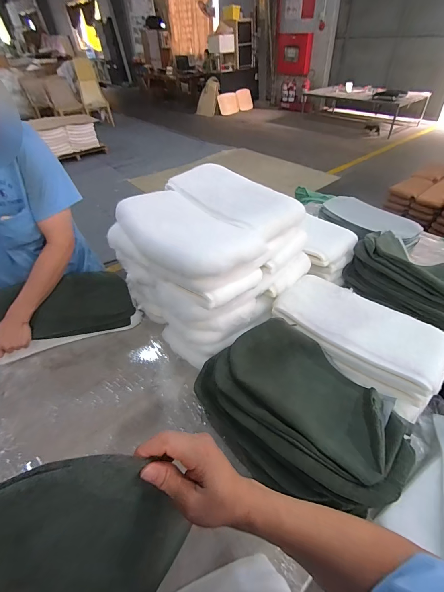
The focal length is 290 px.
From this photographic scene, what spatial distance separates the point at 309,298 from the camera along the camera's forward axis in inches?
34.60

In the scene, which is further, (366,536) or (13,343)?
(13,343)

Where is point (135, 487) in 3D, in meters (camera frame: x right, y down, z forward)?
(-0.090, 0.202, 0.302)

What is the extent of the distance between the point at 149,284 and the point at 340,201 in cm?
117.3

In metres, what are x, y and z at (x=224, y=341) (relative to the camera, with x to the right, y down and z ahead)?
(0.008, 0.136, 0.851)

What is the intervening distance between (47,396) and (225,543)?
0.650 meters

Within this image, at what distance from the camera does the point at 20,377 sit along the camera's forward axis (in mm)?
940

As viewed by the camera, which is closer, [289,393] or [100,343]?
[289,393]

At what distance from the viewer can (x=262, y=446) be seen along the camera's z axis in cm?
64.1

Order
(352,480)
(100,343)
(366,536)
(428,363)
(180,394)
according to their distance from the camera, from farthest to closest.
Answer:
1. (100,343)
2. (180,394)
3. (428,363)
4. (352,480)
5. (366,536)

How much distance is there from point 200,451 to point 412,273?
889 millimetres

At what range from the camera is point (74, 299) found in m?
0.895

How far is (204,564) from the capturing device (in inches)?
22.45

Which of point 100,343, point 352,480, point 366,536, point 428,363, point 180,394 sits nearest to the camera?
point 366,536

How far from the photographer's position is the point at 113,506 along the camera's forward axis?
0.948ft

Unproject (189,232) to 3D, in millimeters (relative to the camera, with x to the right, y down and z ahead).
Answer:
(-79, -152, 723)

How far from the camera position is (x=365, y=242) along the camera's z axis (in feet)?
3.283

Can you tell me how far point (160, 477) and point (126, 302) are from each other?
0.773 meters

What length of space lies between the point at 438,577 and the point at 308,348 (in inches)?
22.95

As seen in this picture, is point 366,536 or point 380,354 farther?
point 380,354

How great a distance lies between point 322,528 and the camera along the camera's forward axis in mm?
305

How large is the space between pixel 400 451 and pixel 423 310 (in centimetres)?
50.3

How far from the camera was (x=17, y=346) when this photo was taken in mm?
904
